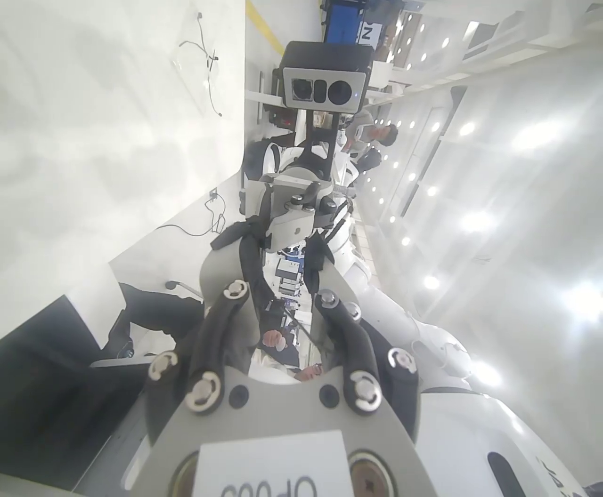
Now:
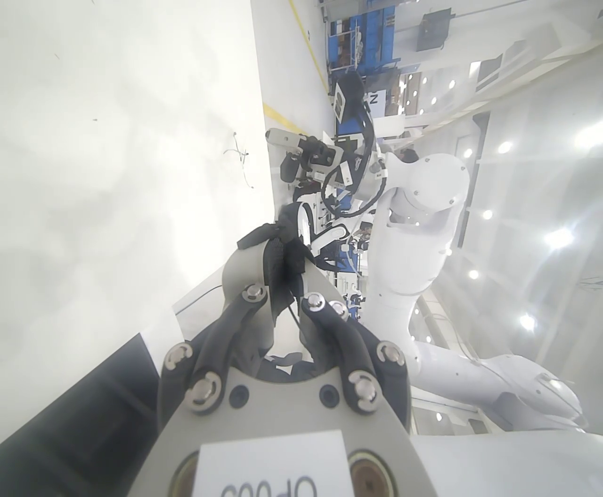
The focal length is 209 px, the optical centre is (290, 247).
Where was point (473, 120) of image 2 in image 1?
[451, 91]
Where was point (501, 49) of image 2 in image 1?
[500, 15]
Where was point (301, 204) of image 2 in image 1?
[270, 145]
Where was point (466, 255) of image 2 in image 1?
[404, 224]
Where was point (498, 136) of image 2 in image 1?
[465, 116]
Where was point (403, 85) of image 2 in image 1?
[400, 26]
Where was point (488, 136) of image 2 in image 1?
[457, 113]
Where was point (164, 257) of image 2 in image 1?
[77, 205]
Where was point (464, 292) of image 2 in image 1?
[394, 255]
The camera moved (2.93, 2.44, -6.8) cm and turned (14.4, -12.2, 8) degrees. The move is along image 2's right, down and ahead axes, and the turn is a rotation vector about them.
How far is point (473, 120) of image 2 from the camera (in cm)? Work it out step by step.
Match in image 1: (451, 91)
Lens distortion: small
With the camera's turn undone = (451, 91) rotated by (-14.4, 12.2, -8) degrees = (477, 119)
Disparity in x = 477 - 473 = 4 px, too small to triangulate
Depth: about 496.4 cm
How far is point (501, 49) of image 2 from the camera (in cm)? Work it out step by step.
Match in image 1: (500, 15)
Lens distortion: small
With the camera's turn undone = (500, 15) rotated by (-14.4, 12.2, -8) degrees = (505, 47)
Disparity in x = 505 - 501 = 4 px, too small to triangulate
Depth: about 403.8 cm
